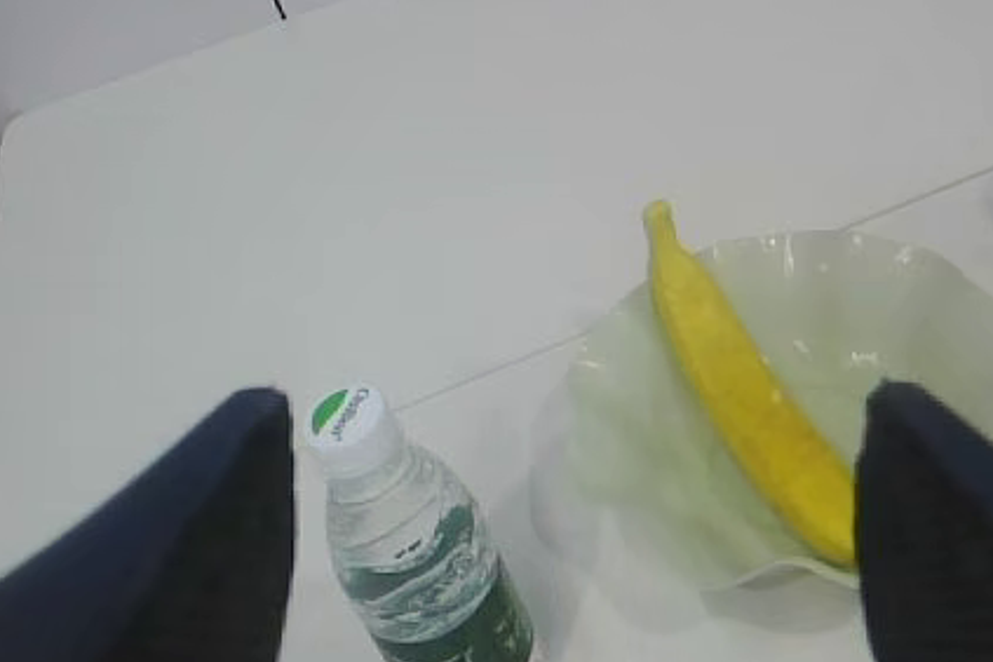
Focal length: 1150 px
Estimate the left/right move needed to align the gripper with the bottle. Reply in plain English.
In the left-right direction, the bottle is displaced from the claw by 50 mm to the left.
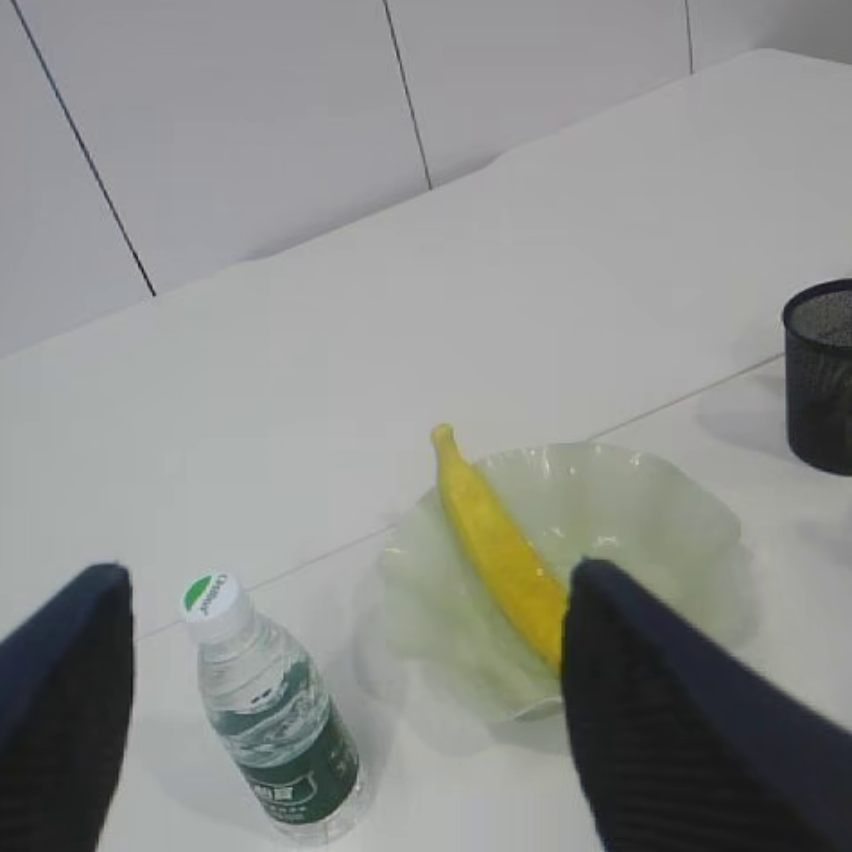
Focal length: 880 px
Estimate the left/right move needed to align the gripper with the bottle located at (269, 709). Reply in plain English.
In the left-right direction, the bottle located at (269, 709) is displaced from the claw by 33 mm to the left.
